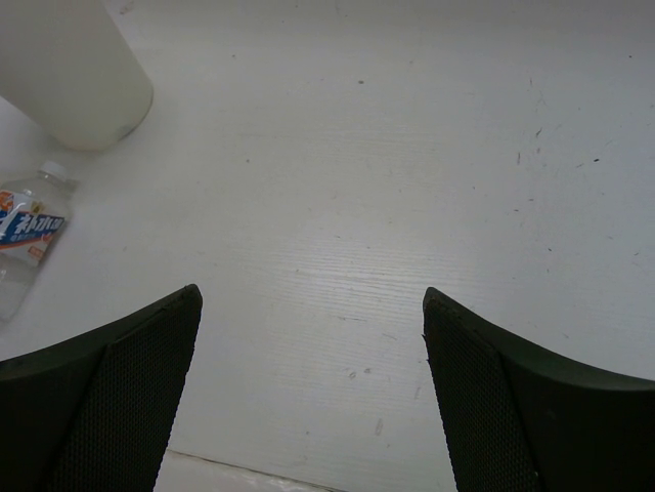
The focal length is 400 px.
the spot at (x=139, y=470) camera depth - 10.3 cm
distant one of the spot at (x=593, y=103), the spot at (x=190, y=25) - the spot at (x=190, y=25)
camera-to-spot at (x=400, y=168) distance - 47.8 cm
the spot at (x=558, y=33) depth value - 52.6 cm
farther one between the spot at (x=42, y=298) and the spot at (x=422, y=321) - the spot at (x=42, y=298)
